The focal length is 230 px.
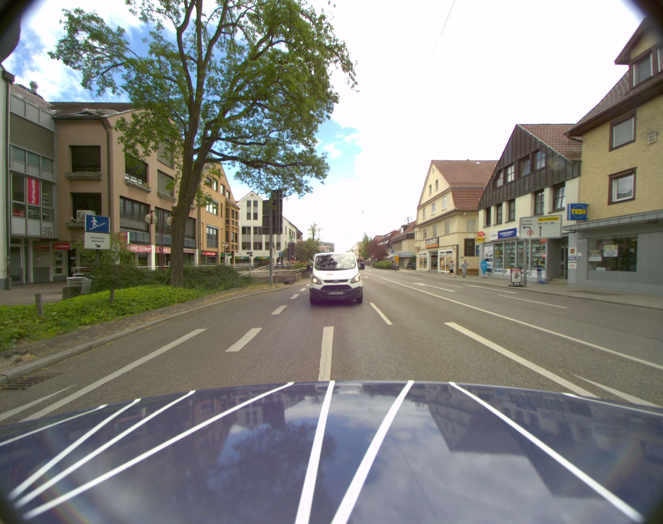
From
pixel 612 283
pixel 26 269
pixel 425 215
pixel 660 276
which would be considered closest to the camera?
pixel 660 276

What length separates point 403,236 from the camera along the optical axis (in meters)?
55.1

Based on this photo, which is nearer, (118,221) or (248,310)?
(248,310)

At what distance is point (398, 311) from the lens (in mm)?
7634

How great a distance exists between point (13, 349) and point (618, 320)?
46.0ft

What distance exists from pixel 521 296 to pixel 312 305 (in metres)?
9.98

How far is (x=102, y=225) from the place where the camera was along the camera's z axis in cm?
1022

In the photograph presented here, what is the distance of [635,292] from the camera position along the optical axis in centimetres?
1058

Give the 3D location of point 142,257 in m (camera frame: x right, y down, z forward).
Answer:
(-20.29, -0.74, 24.78)

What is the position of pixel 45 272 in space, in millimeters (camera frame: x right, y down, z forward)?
(-20322, 574, 16471)

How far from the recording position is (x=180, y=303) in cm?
804

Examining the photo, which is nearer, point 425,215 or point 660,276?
point 660,276

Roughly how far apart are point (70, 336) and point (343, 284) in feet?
22.0

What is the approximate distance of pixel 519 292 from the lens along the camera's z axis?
12527 mm

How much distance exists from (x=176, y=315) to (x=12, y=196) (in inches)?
650

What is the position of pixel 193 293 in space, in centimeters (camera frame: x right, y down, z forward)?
(-594, 122, 992)

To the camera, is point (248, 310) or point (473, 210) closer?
point (248, 310)

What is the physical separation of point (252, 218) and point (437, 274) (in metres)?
39.5

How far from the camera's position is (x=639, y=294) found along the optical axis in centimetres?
1045

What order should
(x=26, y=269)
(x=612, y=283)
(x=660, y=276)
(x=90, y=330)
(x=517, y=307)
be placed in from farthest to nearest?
(x=26, y=269)
(x=612, y=283)
(x=660, y=276)
(x=517, y=307)
(x=90, y=330)

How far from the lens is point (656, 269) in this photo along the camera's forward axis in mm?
9905

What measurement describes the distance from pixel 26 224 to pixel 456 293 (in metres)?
25.6

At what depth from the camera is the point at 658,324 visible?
602 cm
